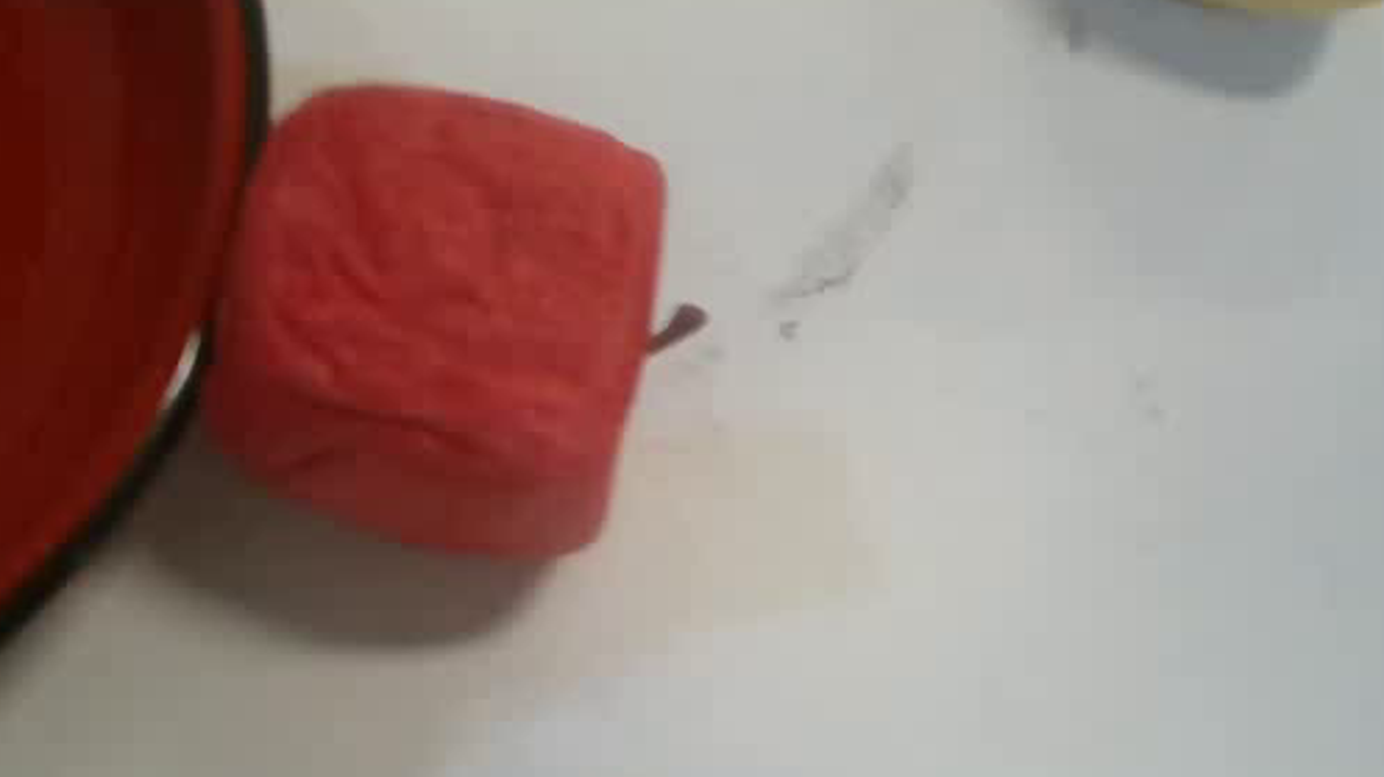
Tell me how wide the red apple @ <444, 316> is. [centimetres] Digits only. 5.9
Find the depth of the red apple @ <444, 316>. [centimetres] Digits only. 23.2
